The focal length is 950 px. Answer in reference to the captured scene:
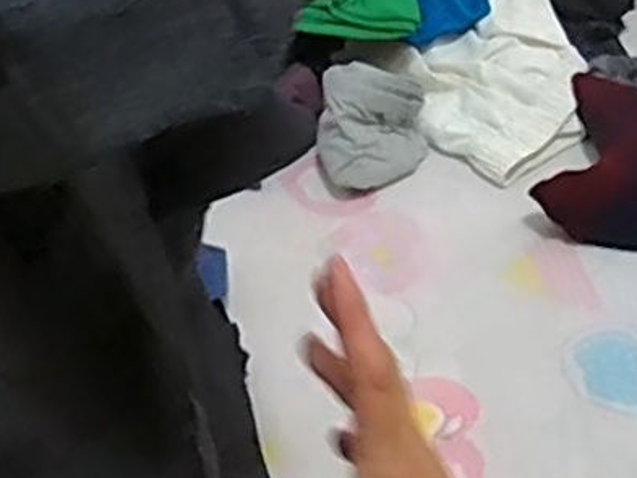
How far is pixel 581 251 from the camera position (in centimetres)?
81.7

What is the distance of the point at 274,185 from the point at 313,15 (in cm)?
18.6

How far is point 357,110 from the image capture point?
0.894 meters

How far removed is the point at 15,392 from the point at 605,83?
0.738 m

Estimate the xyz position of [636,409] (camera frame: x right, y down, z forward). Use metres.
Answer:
(0.230, 0.122, 0.693)

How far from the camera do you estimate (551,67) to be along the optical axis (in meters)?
0.974

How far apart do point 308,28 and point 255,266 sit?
0.278 metres

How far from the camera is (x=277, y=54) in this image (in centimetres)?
26.8

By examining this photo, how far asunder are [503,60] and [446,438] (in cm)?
45.2

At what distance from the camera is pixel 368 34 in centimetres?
98.2

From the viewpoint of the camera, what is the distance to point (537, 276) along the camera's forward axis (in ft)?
2.639

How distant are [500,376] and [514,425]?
0.045 meters

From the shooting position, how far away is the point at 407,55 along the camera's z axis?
1.027 meters

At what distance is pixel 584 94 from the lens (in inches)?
37.00

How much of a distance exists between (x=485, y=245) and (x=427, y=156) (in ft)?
0.457

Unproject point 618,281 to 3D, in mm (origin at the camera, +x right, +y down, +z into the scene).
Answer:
(250, 35, 786)

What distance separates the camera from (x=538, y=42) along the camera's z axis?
3.260ft

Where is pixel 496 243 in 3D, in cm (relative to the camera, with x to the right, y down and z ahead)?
(16.0, 0.4, 84.6)
